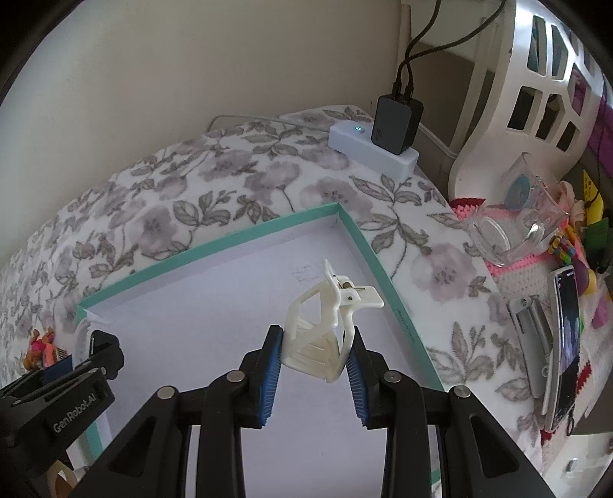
how far away is the surface at (321, 393) from the camera in this shot
[A] 154 mm
[B] 485 mm
[C] 273 mm
[A]

please estimate depth for the surface at (226, 221)
[A] 114 mm
[B] 55 mm
[C] 236 mm
[D] 26 mm
[C]

Please report the distance between the lens and the surface at (385, 435).
[A] 242 mm
[B] 135 mm
[B]

Next, the distance between the surface at (385, 435) and the surface at (321, 393).
[A] 103 mm
[B] 60 mm
[C] 20 mm
[D] 35 mm
[B]

From the surface at (286, 274), how far is the surface at (226, 221)?
[A] 49 mm
[B] 184 mm
[C] 95 mm
[C]

How far into the scene is the surface at (224, 253), counting from the camera?
[A] 199 mm
[B] 140 mm
[A]

Depth to the surface at (270, 426), please.
[A] 142 mm
[B] 202 mm
[A]

